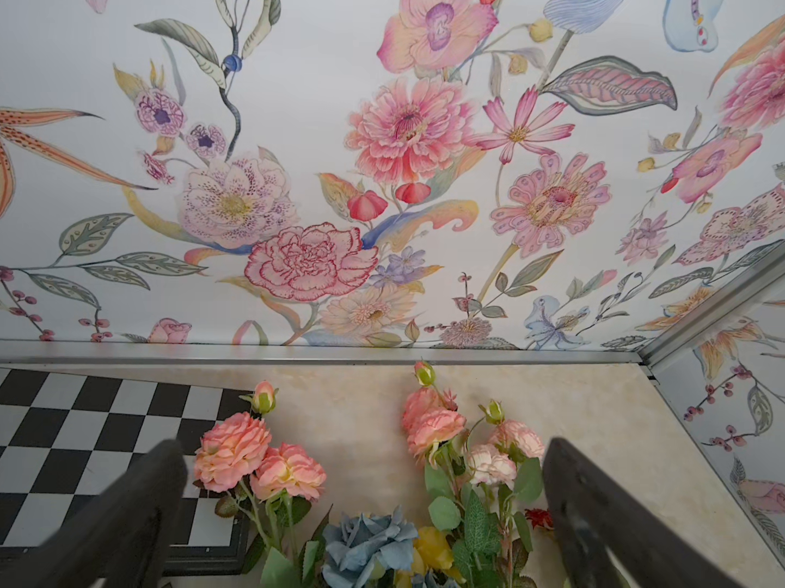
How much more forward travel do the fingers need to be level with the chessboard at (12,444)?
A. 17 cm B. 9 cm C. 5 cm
A
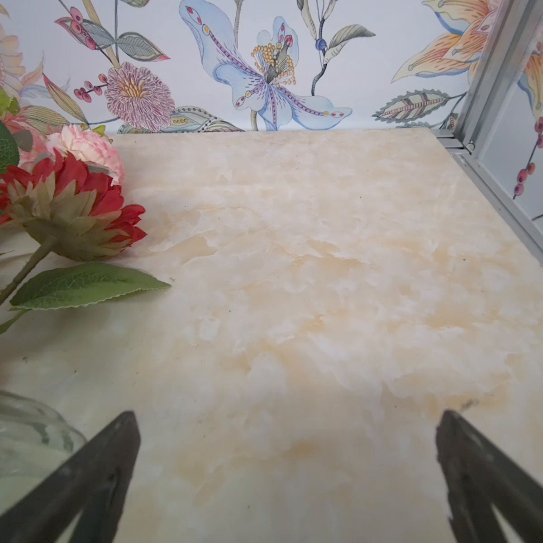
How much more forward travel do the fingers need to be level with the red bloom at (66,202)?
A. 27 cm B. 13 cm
B
